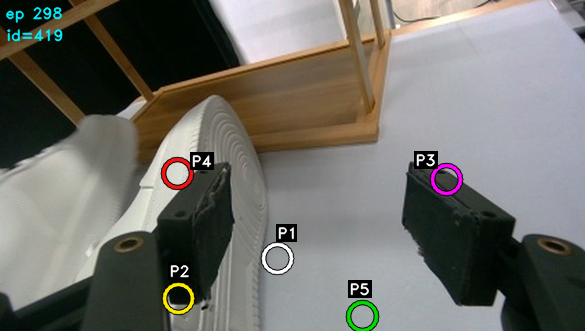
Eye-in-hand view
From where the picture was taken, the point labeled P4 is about 17.8cm away.
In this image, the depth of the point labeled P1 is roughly 22.9cm.
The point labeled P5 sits 17.9cm from the camera.
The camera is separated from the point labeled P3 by 8.7cm.
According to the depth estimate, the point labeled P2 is 7.1cm from the camera.
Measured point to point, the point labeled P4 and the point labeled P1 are 10.2cm apart.
